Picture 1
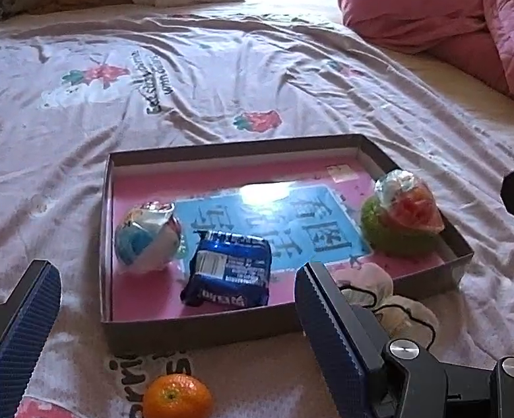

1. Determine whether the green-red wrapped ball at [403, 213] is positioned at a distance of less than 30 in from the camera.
Yep
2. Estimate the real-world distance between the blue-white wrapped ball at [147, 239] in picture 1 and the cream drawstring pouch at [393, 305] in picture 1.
6.9 in
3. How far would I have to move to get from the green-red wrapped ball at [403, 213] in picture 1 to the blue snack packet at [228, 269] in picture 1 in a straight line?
6.0 in or so.
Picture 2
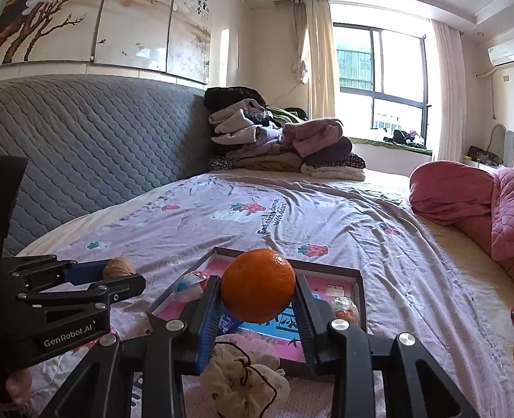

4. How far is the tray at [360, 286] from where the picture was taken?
I'd estimate 13.9 in.
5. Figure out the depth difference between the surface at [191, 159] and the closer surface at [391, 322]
Around 40.5 in deeper.
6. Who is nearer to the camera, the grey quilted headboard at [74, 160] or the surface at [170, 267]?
I'd say the surface at [170, 267].
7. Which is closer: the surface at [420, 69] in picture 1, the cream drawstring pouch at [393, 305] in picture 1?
The nearer one is the cream drawstring pouch at [393, 305] in picture 1.
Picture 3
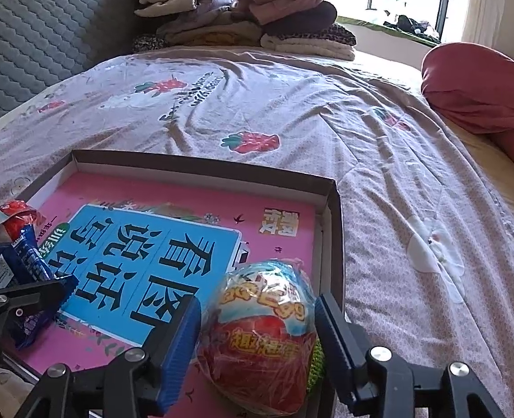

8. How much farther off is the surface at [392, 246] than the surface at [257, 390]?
Around 5.0 in, I think.
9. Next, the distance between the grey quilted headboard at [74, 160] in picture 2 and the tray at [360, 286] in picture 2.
Best guess: 36.9 in.
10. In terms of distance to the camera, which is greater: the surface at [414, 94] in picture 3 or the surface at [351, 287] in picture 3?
The surface at [414, 94] in picture 3, I'd say.
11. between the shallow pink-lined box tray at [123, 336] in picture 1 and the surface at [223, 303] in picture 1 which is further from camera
I think the surface at [223, 303] in picture 1.
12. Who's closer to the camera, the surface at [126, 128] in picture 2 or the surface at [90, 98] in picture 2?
Looks like the surface at [90, 98] in picture 2.
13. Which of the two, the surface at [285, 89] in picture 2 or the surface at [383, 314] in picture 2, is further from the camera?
The surface at [285, 89] in picture 2 is further.
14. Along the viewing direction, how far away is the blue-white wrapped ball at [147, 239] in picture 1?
Looks like 11.3 in.
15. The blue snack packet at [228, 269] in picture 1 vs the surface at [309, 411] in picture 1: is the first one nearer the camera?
Nope
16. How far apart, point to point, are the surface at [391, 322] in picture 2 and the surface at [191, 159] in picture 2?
roughly 50.6 in
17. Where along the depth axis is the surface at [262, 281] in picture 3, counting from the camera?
Approximately 4.5 in.
